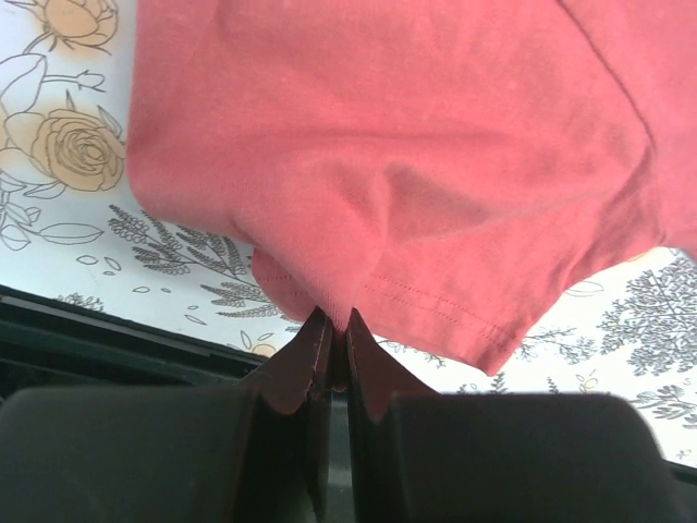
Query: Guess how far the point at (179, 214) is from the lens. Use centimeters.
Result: It's about 14.1 cm away.
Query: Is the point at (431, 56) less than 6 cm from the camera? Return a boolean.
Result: false
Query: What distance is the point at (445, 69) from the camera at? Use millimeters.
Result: The point at (445, 69) sits about 138 mm away.
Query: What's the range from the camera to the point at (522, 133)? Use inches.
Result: The point at (522, 133) sits about 6.0 in away.
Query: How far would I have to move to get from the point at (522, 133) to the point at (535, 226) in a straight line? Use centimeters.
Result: Best guess: 3.8 cm.
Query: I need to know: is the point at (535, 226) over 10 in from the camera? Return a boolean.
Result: false
